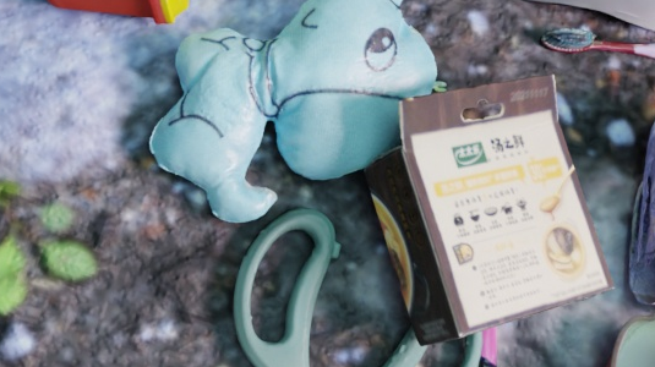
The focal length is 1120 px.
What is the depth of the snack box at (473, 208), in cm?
61.7
